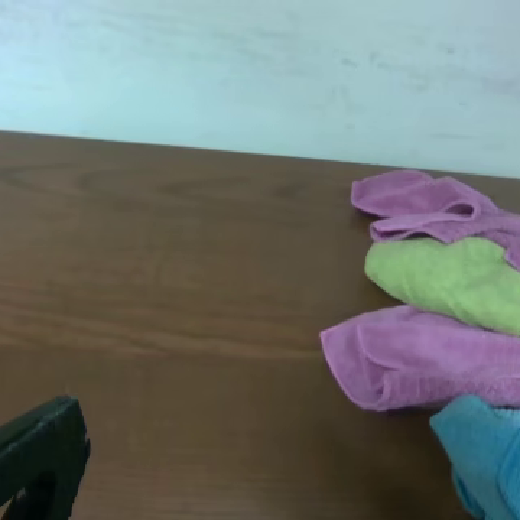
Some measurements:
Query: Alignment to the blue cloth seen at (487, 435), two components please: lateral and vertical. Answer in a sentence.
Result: The offset is 4.2 inches right and 5.5 inches down.
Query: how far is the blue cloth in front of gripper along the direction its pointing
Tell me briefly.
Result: Estimated 5.4 inches.
